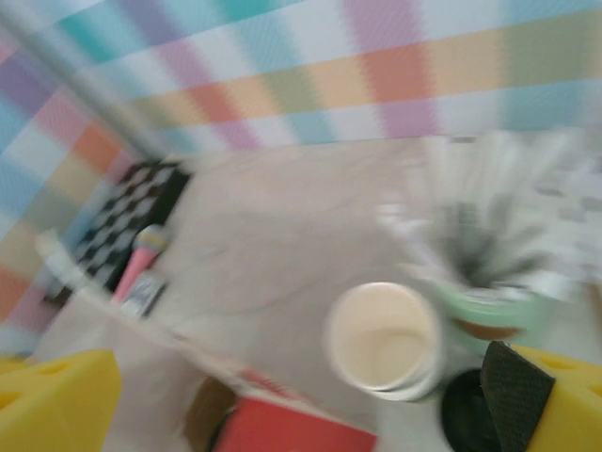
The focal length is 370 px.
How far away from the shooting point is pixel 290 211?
2.084ft

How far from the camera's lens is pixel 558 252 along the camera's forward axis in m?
0.227

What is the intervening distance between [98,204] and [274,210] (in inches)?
17.86

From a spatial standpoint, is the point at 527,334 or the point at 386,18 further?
the point at 386,18

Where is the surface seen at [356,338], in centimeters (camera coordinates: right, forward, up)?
(5.7, 35.2, -10.6)

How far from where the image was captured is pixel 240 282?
600 millimetres

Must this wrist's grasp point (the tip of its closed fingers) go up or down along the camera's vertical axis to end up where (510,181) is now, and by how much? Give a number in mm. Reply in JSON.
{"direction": "up", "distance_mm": 70}

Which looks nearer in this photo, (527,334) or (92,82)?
(527,334)

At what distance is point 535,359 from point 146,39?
70.0 centimetres

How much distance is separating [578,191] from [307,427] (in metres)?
0.363

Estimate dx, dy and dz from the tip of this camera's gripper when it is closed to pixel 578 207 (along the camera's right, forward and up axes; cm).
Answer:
(17.3, 13.5, 4.7)

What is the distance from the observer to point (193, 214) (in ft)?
2.442

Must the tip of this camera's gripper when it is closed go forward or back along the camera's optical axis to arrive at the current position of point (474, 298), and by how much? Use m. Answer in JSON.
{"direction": "forward", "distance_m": 0.191}

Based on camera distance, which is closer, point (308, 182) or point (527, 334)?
point (527, 334)

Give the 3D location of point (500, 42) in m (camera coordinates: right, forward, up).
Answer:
(0.242, 0.433, 0.218)

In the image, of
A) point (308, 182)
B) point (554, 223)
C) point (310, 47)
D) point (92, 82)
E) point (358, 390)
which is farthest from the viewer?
point (92, 82)

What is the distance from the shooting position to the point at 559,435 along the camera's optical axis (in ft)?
0.223

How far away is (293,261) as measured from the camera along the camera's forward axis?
577 mm

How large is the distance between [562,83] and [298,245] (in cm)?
40.8

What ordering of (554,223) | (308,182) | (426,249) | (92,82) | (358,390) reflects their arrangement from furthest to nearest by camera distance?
(92,82)
(308,182)
(358,390)
(426,249)
(554,223)

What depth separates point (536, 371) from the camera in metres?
0.074

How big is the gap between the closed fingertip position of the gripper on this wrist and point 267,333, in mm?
452

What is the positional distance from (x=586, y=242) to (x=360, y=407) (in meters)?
0.302

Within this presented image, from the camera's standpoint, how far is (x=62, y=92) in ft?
2.498

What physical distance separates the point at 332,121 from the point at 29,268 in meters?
0.653

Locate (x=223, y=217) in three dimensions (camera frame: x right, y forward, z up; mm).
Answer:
(-138, 700, 18)

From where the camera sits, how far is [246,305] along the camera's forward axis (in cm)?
56.8
